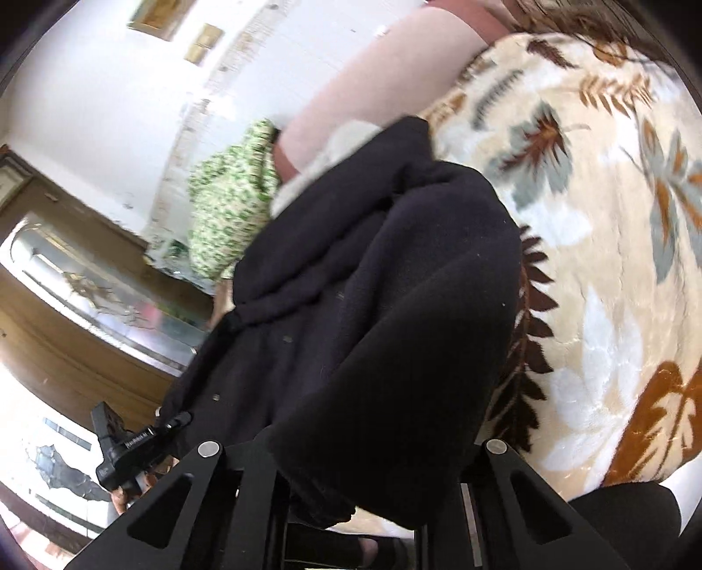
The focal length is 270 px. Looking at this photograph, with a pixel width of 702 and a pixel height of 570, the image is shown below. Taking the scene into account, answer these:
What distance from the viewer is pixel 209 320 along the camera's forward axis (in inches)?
50.94

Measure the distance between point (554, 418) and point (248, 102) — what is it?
1.111m

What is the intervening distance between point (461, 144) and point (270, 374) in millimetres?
392

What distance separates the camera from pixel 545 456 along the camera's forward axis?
0.096 metres

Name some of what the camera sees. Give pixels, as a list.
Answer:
- blanket (592,262)
- jacket (395,307)

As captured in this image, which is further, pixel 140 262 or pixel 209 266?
pixel 140 262

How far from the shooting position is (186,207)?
1095mm

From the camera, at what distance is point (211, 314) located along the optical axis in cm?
130.7

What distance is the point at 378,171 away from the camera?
287 mm

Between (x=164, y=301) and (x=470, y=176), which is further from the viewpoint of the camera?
(x=164, y=301)

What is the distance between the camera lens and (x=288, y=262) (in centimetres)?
36.1

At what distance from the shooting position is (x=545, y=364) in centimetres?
12.3

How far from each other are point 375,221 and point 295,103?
785mm

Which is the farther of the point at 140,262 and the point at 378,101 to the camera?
the point at 140,262

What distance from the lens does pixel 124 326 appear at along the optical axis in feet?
3.115

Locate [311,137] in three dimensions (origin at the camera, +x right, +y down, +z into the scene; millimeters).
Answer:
(-92, -437, 614)

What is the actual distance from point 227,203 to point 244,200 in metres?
0.070

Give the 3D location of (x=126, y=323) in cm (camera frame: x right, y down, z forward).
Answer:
(-104.3, 10.0, 96.0)
